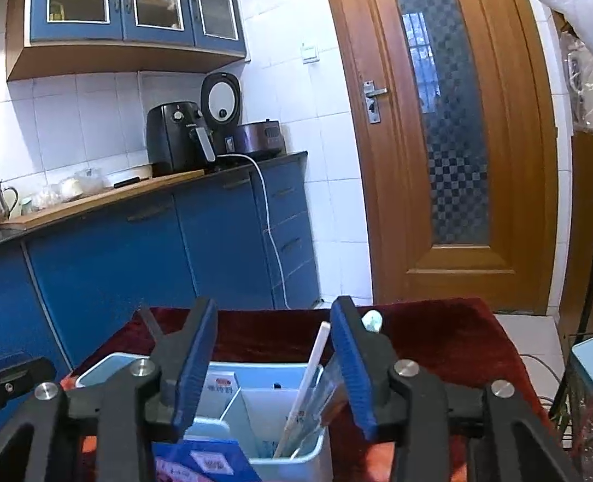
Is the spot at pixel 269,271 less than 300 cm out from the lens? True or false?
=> true
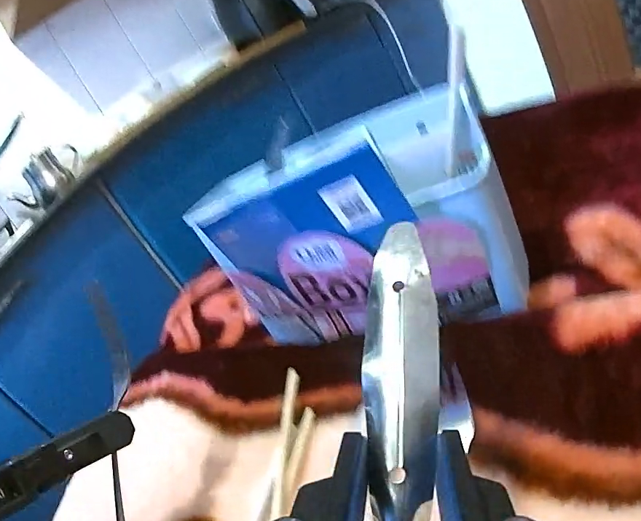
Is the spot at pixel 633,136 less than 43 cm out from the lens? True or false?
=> true
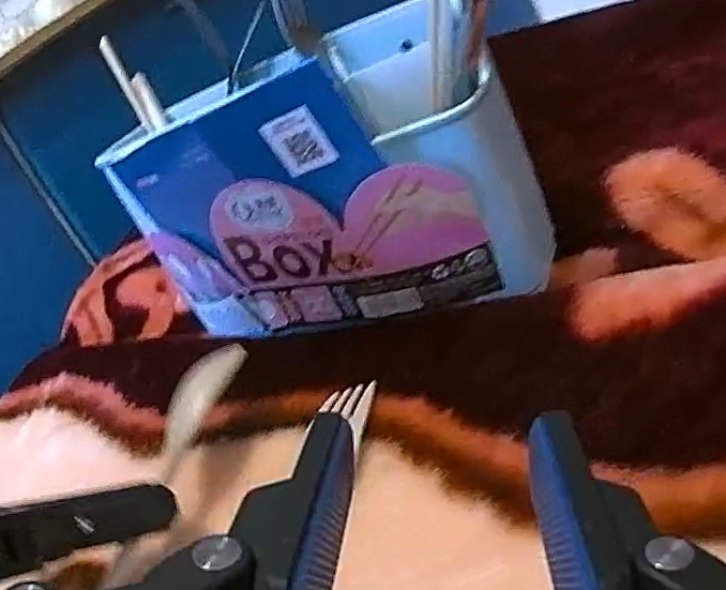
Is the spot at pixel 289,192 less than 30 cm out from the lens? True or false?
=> true
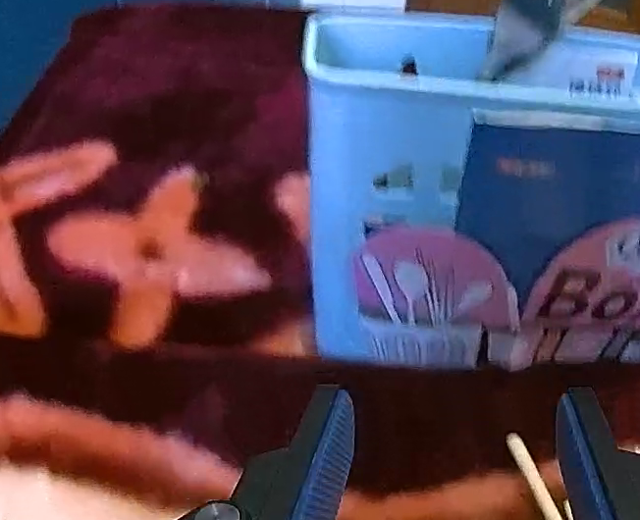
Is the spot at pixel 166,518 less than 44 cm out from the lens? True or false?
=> true
